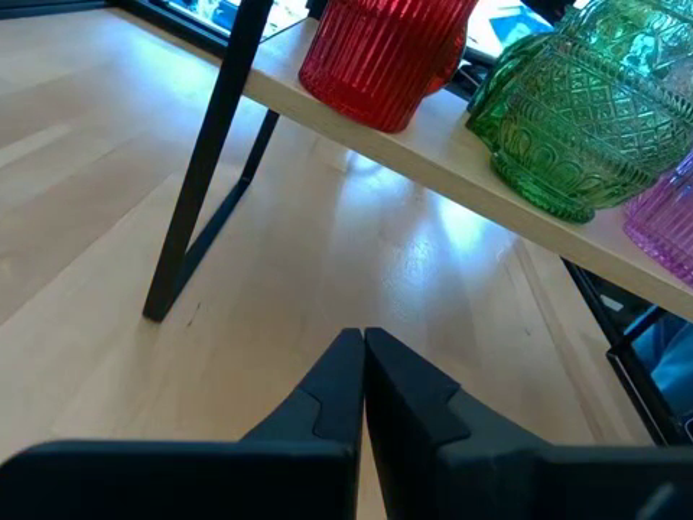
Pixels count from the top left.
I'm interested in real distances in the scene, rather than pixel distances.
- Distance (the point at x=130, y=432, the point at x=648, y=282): 239 millimeters
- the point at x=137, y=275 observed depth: 270 millimeters
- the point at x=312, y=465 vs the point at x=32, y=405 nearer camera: The point at x=312, y=465
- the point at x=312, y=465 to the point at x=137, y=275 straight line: 266 millimeters
